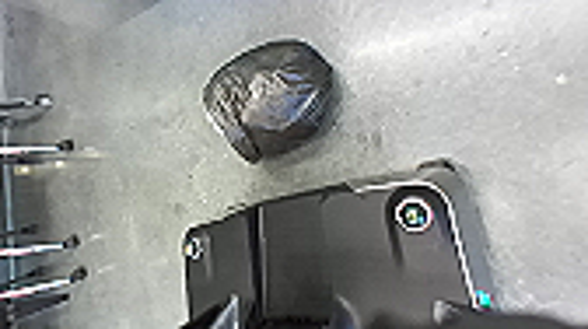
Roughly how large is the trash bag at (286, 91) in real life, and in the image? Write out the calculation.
Actual size ≈ 31.9 cm
Edges: (219, 125), (332, 69)
Size in pixels = √((332 − 219)² + (125 − 69)²) = 126 px
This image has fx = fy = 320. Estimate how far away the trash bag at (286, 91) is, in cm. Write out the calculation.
Depth = focal length × actual size / size in pixels = 320 × 31.9 / 126 = 81.0 cm
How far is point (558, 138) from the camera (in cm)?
64.0
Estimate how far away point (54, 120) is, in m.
1.776
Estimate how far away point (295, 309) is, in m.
0.649
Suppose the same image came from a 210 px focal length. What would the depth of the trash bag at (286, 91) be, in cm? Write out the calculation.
Depth = focal length × actual size / size in pixels = 210 × 31.9 / 126 = 53.2 cm
